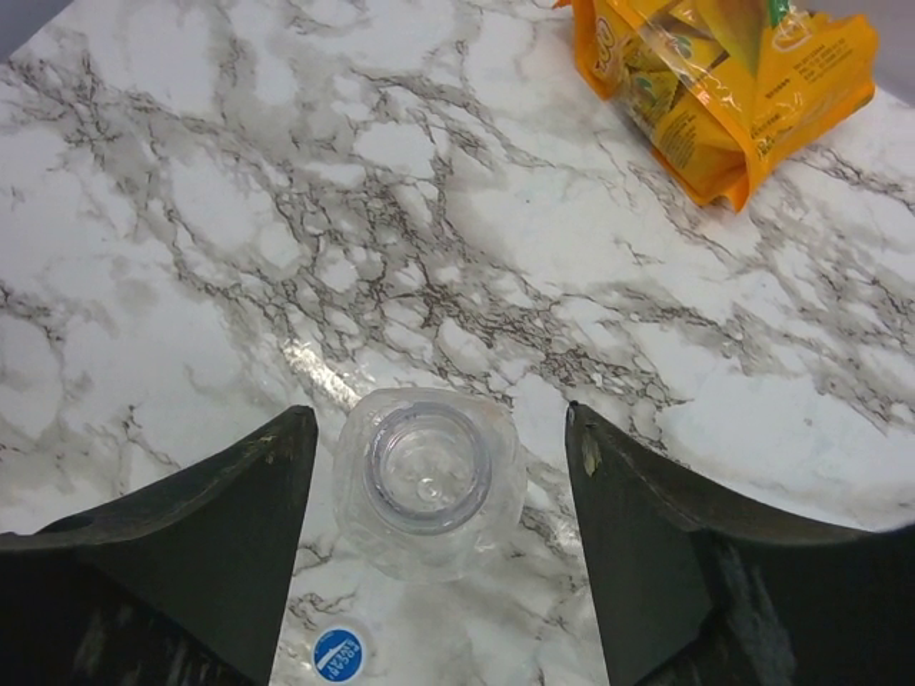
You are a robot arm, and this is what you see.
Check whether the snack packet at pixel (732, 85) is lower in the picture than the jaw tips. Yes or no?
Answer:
no
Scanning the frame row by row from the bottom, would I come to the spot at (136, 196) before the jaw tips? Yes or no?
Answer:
no
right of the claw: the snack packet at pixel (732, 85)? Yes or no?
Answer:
yes
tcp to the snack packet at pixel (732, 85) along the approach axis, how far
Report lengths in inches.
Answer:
9.6 in
